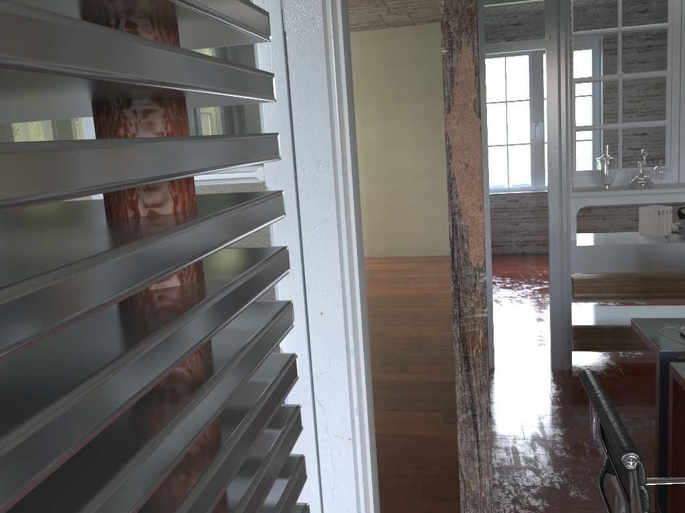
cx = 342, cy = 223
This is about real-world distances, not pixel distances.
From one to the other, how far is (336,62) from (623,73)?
10.6ft

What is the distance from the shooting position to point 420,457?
10.1ft

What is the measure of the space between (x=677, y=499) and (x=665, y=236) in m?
1.97

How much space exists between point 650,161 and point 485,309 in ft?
11.4

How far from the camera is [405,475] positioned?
292 cm

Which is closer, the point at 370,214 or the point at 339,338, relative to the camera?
the point at 339,338

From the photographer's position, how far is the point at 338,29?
1.43 m

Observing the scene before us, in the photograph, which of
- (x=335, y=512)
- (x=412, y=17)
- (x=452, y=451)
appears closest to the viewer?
(x=335, y=512)

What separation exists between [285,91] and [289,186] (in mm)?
234

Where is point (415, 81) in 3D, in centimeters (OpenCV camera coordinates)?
(93, -183, 759)

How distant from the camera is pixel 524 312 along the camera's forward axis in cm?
528

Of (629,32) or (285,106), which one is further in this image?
(629,32)

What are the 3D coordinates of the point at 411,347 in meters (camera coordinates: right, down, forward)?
(0.54, 0.97, 4.63)

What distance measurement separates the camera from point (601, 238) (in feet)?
13.3

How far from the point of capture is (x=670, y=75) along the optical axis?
12.9 ft

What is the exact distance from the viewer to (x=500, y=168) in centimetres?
770

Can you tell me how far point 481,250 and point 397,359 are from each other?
134 inches

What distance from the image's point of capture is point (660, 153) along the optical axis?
4.04 m

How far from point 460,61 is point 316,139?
18.0 inches

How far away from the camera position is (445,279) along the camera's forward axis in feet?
21.8

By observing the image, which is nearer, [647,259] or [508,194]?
[647,259]

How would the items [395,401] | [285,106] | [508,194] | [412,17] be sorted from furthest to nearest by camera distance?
1. [508,194]
2. [412,17]
3. [395,401]
4. [285,106]

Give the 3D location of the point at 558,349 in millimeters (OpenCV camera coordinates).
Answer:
(1465, 859, 4023)
